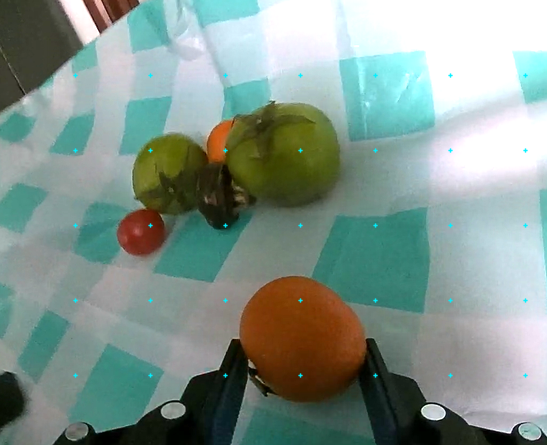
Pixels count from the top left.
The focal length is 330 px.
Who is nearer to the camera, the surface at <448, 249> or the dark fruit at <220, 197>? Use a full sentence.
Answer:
The surface at <448, 249> and the dark fruit at <220, 197> differ in depth, and the closer of them is the surface at <448, 249>.
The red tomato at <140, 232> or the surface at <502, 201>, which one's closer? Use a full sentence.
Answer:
Looking at the surface at <502, 201> and the red tomato at <140, 232>, the camera sits closer to the surface at <502, 201>.
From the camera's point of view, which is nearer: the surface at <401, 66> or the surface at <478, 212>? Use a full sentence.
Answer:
The surface at <401, 66> and the surface at <478, 212> differ in depth, and the closer of them is the surface at <478, 212>.
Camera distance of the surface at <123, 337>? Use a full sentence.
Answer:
The surface at <123, 337> appears at a camera distance of 18 centimetres.
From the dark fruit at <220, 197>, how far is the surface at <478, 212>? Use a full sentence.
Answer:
Measured point to point, the dark fruit at <220, 197> and the surface at <478, 212> are 14 centimetres apart.
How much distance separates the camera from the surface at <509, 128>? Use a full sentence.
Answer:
From the viewpoint of this photo, the surface at <509, 128> is 13 centimetres away.
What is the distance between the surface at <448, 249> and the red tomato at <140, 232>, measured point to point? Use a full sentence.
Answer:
The surface at <448, 249> and the red tomato at <140, 232> sit about 19 centimetres from each other.
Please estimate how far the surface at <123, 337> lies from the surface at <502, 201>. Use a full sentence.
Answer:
Going straight from the surface at <123, 337> to the surface at <502, 201> covers 22 centimetres.
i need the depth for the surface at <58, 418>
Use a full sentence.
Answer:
The camera sees the surface at <58, 418> at a depth of 15 centimetres.
